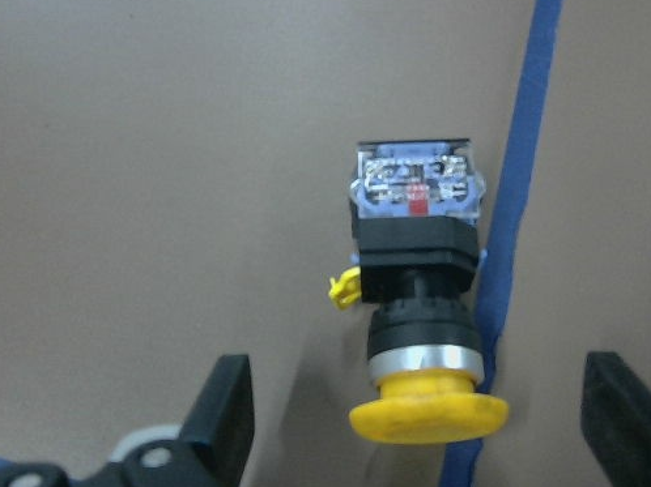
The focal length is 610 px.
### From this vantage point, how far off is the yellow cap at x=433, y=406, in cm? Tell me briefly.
From the viewpoint of this photo, the yellow cap at x=433, y=406 is 13.6 centimetres away.

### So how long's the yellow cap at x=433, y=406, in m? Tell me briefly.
The maximum extent of the yellow cap at x=433, y=406 is roughly 0.035 metres.

